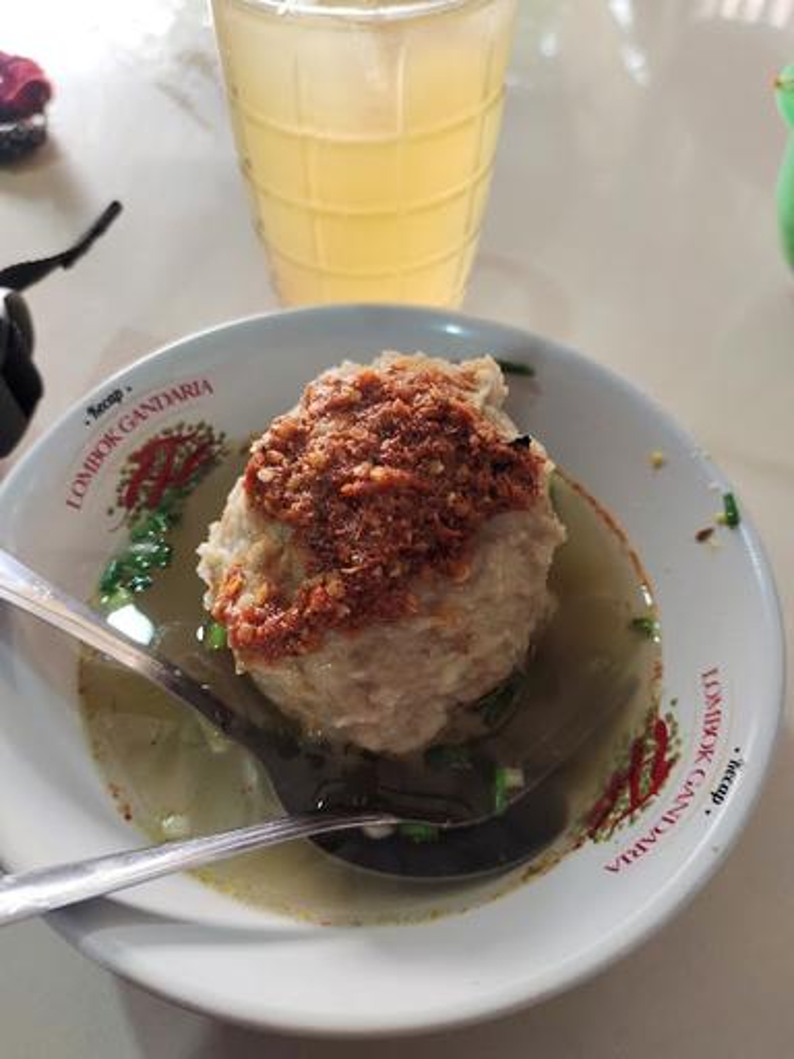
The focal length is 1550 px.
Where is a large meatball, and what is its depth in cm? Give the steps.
Position in the image: (385, 553)
Endpoints: (323, 735), (447, 362)
Size in pixels = √((447 - 323)² + (735 - 362)²) = 393 px
True size ≈ 9.0 cm
Distance from the camera = focal length × true size / size in pixels = 1550 × 9.0 / 393 = 35.5 cm
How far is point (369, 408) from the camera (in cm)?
36.3
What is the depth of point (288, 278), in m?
0.466
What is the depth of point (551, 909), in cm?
32.2
